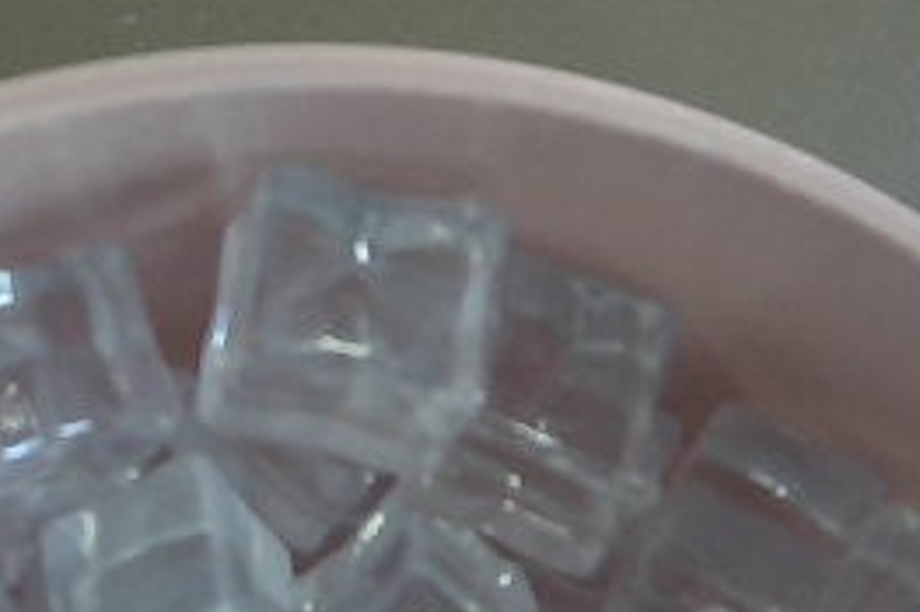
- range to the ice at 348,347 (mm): 152
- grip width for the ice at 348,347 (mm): 26
